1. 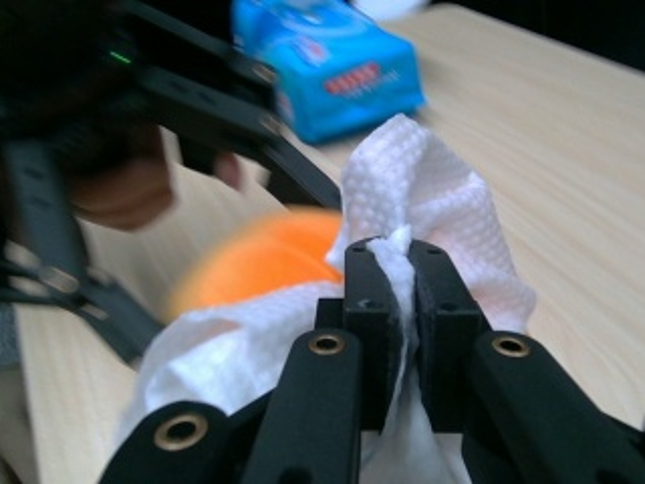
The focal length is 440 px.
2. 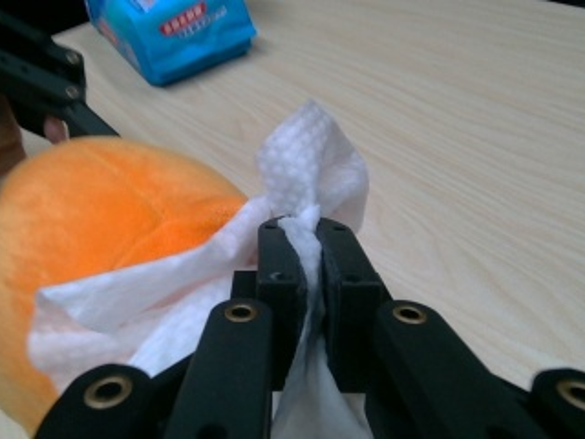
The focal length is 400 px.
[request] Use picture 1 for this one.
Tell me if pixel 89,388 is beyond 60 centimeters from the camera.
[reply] nope
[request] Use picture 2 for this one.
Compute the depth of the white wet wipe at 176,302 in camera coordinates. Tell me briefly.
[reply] Around 10.0 centimeters.
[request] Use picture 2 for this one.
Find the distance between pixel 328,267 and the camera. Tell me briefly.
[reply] Roughly 8.5 centimeters.
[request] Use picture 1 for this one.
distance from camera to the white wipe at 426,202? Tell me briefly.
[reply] Around 13.1 centimeters.
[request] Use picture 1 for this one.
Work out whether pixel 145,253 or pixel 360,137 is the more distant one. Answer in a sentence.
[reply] Pixel 360,137 is farther.
